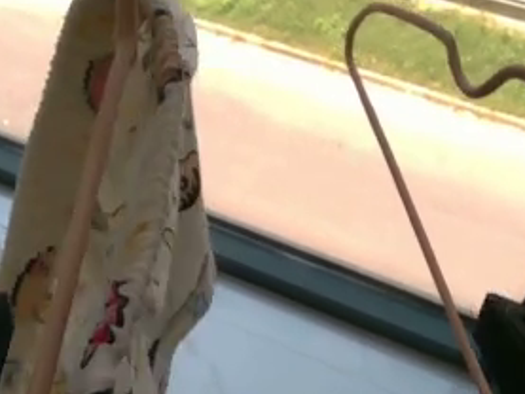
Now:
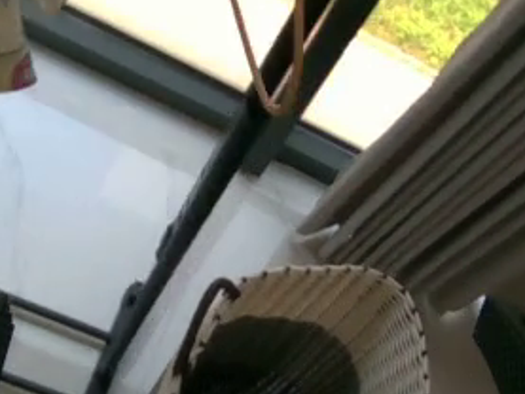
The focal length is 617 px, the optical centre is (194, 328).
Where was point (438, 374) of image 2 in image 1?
out of view
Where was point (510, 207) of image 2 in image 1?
out of view
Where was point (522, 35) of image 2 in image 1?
out of view
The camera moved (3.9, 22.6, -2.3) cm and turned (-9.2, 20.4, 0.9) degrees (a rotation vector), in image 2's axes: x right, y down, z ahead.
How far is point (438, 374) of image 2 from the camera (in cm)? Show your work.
Match in image 1: out of view, so can't triangulate
Depth ≈ 130.4 cm
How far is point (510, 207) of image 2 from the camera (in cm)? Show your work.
Match in image 1: out of view, so can't triangulate
Depth ≈ 107.9 cm
